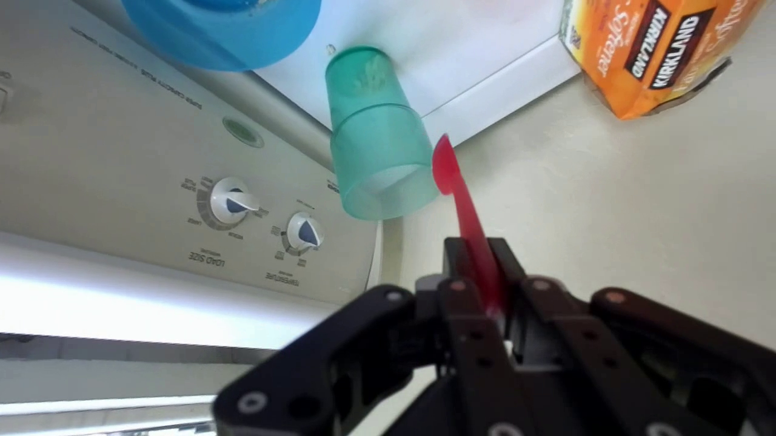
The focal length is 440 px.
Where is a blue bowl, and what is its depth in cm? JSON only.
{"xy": [230, 45], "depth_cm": 33.4}
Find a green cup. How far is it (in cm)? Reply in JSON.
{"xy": [382, 142], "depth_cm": 34.3}
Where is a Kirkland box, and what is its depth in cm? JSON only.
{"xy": [642, 52], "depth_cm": 35.5}
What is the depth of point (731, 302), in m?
0.459
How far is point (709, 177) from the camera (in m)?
0.501
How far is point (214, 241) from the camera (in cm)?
36.9
